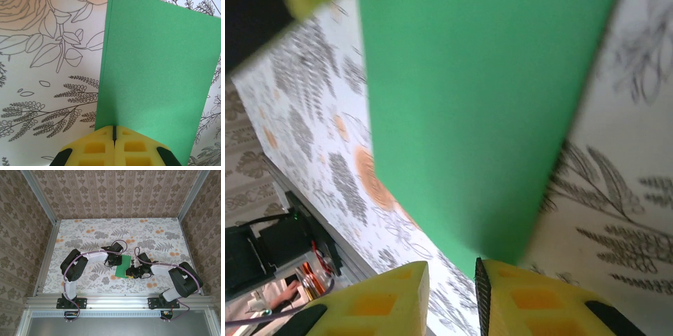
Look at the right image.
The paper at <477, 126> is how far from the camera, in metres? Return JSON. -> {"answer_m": 0.083}
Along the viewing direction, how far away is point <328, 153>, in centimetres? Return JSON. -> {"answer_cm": 21.5}
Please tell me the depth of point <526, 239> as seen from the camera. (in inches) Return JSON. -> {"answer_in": 3.5}
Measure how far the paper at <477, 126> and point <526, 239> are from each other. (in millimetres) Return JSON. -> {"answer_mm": 39}
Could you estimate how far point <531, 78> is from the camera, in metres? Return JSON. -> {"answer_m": 0.065}
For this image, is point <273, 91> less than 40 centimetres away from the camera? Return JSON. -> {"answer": true}
